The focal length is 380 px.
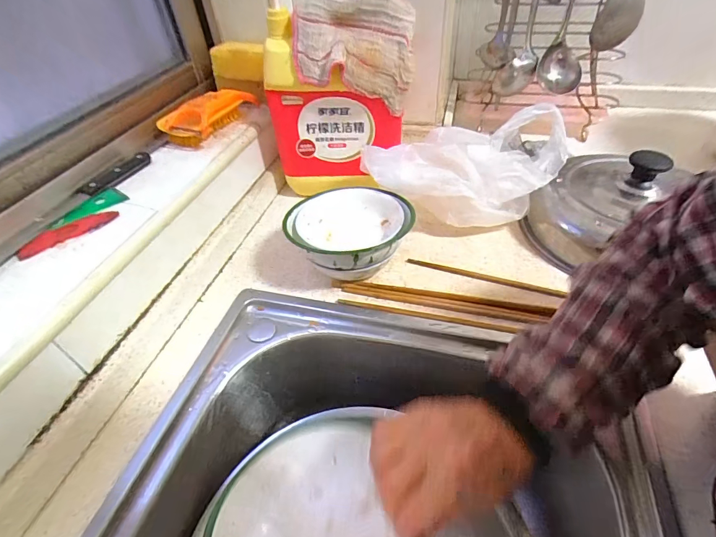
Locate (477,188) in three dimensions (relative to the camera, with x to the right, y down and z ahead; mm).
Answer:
(156, -104, 498)

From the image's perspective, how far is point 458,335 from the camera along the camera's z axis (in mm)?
432

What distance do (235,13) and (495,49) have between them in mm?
479

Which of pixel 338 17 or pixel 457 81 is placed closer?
pixel 338 17

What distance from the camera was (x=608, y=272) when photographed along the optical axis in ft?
1.005

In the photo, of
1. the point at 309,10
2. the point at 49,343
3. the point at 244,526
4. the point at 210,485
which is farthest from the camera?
the point at 309,10

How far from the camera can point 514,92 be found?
732 millimetres

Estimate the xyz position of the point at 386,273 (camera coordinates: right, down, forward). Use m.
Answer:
(0.039, 0.007, 0.521)

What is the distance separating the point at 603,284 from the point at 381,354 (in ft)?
0.811

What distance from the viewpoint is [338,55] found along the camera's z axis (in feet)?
1.642

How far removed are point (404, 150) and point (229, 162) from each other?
0.249 meters

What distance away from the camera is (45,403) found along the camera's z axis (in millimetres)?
341

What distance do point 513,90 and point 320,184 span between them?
1.362ft

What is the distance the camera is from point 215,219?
548mm

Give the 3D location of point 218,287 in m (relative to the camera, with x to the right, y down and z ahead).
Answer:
(-0.189, 0.026, 0.519)

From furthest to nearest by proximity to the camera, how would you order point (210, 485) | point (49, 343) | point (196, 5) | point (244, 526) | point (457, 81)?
1. point (457, 81)
2. point (196, 5)
3. point (210, 485)
4. point (49, 343)
5. point (244, 526)

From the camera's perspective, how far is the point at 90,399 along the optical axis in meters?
0.364

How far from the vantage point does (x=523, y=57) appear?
0.684 m

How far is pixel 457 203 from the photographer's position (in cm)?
51.1

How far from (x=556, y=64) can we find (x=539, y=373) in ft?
2.099

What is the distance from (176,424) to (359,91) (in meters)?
0.464

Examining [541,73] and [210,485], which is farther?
[541,73]

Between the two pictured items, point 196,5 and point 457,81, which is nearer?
point 196,5
